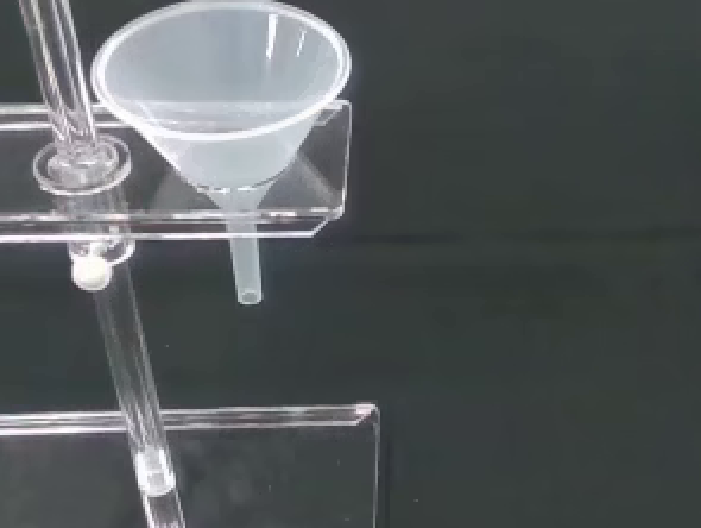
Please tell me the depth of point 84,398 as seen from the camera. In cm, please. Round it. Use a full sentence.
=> Point 84,398 sits 72 cm from the camera.
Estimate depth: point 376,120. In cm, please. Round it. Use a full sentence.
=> Point 376,120 is at a depth of 90 cm.
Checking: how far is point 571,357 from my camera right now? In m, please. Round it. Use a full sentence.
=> The camera sees point 571,357 at a depth of 0.72 m.
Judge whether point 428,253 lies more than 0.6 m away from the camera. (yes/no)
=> yes
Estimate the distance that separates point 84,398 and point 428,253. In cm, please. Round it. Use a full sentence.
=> A string stretched from point 84,398 to point 428,253 would measure 20 cm.
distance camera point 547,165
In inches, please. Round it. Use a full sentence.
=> Along the camera's viewing axis, point 547,165 is 34 in out.
